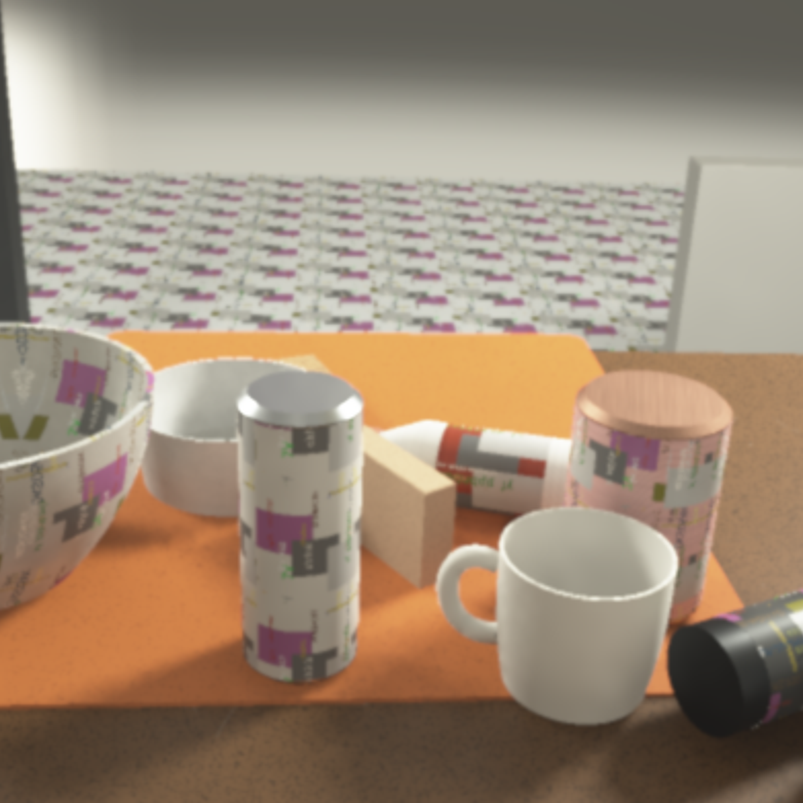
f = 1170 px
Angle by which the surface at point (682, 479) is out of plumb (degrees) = 0 degrees
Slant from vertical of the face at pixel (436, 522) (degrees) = 0 degrees
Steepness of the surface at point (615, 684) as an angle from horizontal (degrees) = 84 degrees
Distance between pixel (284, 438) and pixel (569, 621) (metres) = 0.139 metres
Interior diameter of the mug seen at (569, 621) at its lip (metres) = 0.074 metres
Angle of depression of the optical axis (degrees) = 24 degrees
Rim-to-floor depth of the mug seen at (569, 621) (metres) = 0.062 metres
